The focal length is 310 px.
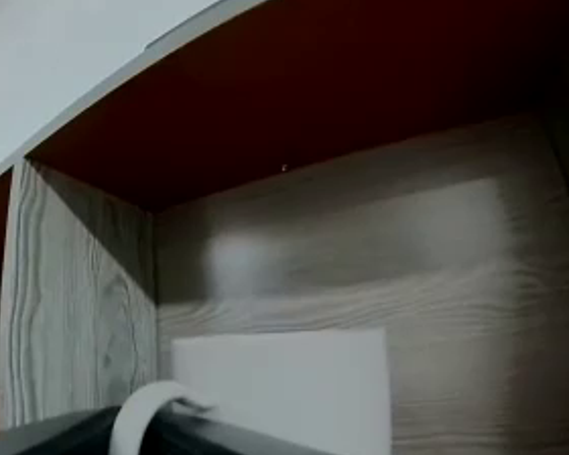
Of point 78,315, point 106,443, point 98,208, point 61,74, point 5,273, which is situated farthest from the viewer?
point 61,74

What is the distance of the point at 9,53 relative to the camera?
0.540m

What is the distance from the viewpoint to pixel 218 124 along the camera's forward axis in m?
0.163

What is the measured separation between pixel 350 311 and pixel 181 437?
0.460ft

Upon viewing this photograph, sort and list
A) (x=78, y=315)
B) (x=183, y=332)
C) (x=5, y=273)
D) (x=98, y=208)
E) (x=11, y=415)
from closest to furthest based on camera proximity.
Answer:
(x=11, y=415) < (x=5, y=273) < (x=78, y=315) < (x=98, y=208) < (x=183, y=332)

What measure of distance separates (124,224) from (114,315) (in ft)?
0.244

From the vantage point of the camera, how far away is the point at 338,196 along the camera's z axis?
0.719ft

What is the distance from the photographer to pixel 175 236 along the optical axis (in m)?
0.247

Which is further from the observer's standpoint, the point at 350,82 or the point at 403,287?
the point at 403,287

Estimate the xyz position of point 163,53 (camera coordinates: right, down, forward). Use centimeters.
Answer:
(-4.2, -7.2, 11.2)

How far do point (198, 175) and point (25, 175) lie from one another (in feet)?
0.383

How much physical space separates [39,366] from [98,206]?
12.0cm

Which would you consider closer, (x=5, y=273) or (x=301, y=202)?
(x=5, y=273)

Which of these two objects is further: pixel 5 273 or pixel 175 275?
pixel 175 275

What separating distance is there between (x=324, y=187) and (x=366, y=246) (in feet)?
0.158

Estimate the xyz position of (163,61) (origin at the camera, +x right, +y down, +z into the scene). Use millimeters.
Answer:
(-43, -69, 114)

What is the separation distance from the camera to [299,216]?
8.78 inches

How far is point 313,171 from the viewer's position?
228mm

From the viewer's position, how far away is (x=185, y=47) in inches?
4.37

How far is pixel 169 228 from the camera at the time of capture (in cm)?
25.1

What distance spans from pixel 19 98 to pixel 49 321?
0.565m

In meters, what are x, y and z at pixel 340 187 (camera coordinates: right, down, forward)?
(0.037, -0.026, 0.221)

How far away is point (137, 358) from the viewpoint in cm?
19.7
